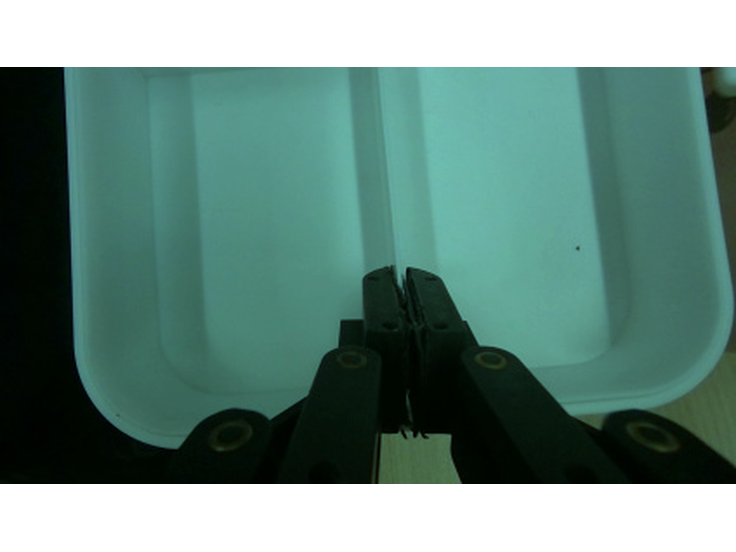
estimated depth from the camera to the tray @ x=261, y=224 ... 19.6cm
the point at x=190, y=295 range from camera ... 19.8cm
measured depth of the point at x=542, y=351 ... 18.6cm
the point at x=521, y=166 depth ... 19.9cm
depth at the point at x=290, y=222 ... 19.6cm
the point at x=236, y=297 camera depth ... 19.7cm
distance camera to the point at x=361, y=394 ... 6.5cm
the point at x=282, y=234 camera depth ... 19.5cm
